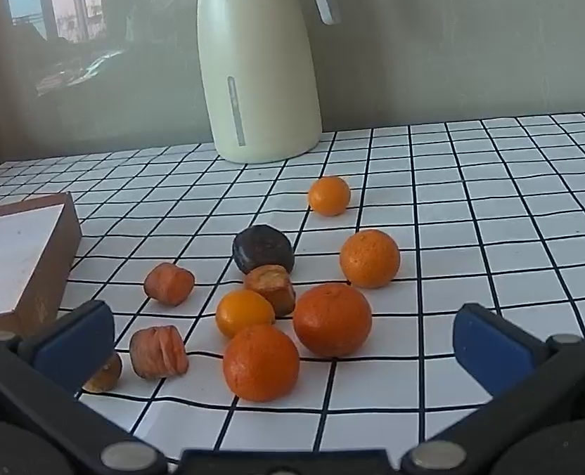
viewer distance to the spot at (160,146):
77.2 cm
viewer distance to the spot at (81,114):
77.6 cm
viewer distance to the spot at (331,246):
40.7 cm
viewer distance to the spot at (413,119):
68.2 cm
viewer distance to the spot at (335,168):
56.0 cm
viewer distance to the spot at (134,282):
39.7 cm
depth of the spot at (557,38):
59.4 cm
